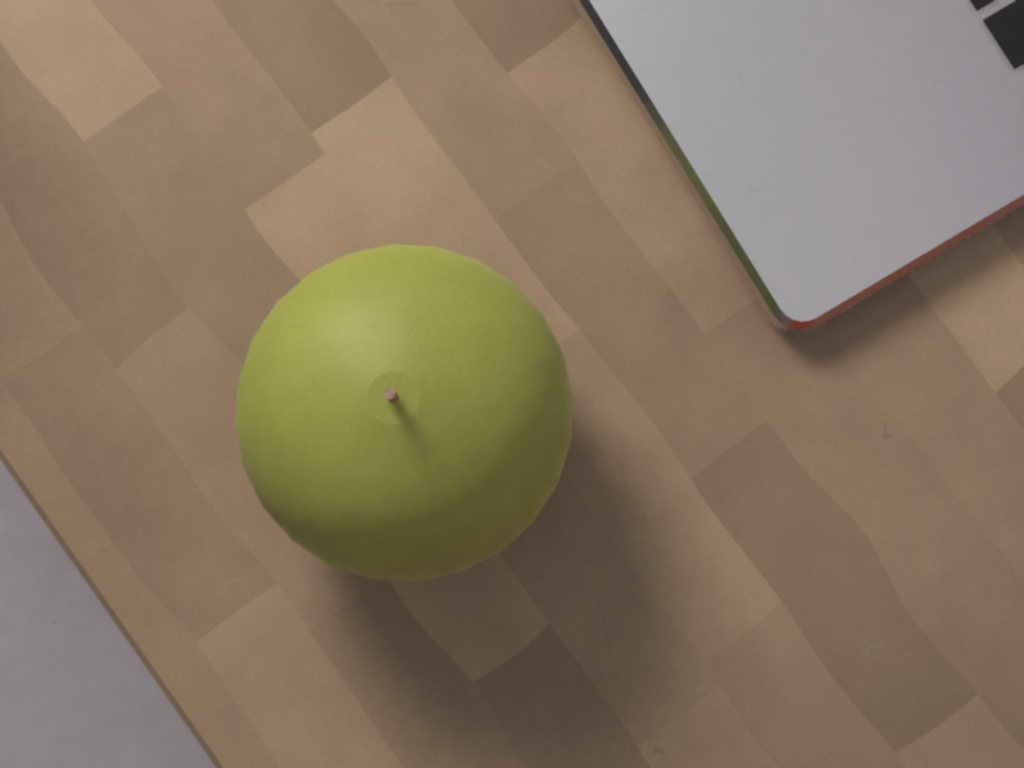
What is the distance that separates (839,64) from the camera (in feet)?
1.432

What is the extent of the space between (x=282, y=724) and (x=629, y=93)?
19.6cm

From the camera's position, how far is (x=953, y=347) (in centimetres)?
44.0

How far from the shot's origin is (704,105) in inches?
17.15

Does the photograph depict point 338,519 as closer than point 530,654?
Yes

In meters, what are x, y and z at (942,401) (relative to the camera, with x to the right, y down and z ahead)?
(0.117, 0.005, 0.439)

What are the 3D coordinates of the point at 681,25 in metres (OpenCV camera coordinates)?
(0.046, -0.098, 0.438)

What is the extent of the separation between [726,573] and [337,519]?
119 mm

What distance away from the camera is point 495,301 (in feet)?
1.241

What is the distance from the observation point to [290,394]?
36.8cm

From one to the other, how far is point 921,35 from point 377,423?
0.191m

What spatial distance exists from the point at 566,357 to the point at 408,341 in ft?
0.278

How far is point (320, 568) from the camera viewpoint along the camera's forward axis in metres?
0.435

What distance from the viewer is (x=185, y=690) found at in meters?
0.432

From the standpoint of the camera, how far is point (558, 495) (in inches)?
17.19

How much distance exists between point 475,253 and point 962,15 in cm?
14.7

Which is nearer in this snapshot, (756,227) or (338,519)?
(338,519)

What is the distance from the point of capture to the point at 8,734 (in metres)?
1.357

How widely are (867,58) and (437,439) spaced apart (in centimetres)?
16.9

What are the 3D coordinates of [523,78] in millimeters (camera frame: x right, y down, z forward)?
(3, -85, 449)
